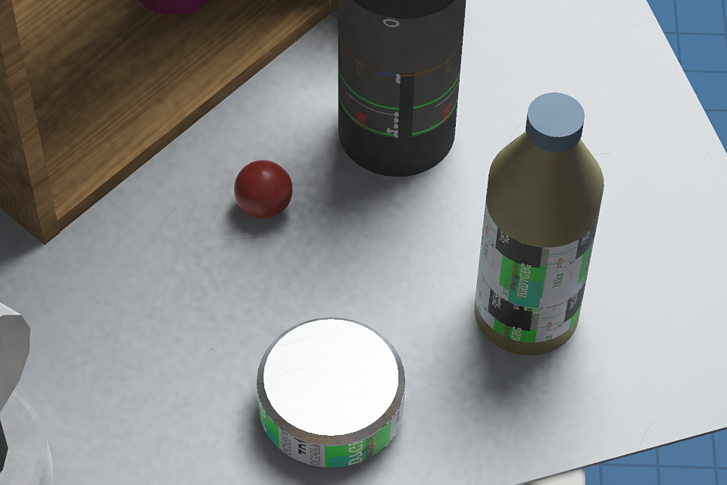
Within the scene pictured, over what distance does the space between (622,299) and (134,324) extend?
0.297 meters

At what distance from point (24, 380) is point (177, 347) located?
0.092m

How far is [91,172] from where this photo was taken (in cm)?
118.9

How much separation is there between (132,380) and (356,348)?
0.137 meters

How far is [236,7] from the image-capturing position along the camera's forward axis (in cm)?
127.0

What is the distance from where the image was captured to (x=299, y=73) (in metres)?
1.254

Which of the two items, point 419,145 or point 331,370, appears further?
point 419,145

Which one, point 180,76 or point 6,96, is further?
point 180,76

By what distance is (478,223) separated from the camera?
46.68 inches

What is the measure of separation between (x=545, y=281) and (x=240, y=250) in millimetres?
209

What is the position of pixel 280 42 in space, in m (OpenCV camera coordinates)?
(-0.055, -0.132, 1.255)

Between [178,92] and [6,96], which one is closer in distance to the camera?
[6,96]

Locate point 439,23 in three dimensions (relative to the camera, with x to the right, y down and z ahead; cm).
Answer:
(4.4, -12.7, 109.5)

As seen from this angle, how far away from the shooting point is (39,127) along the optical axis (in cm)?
120.9

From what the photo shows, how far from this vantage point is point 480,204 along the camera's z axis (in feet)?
3.918

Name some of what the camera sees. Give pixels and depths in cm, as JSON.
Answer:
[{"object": "bottle", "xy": [538, 231], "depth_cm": 102.6}]

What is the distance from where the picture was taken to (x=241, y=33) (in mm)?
1257

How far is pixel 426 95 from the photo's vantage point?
3.754ft
